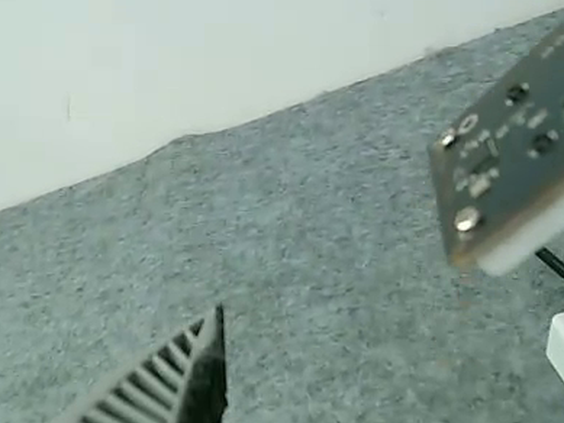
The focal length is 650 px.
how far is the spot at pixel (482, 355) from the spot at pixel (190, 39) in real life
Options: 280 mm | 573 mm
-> 280 mm
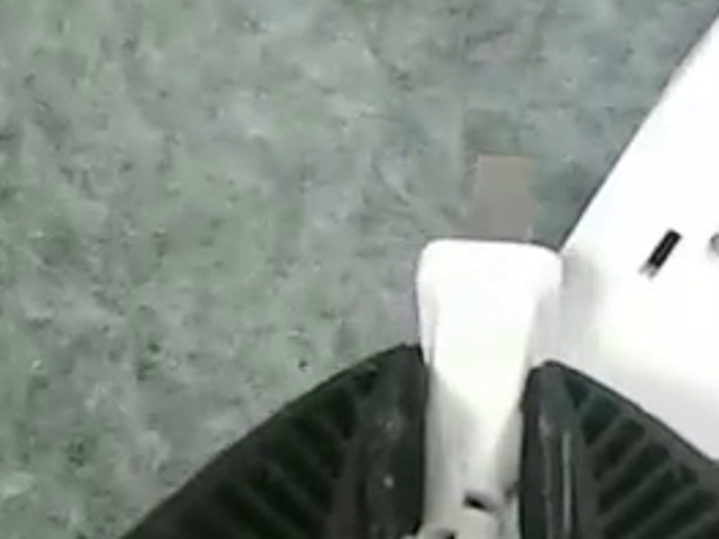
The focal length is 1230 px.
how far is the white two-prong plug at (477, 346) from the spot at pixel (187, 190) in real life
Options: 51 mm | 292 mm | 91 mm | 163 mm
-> 51 mm
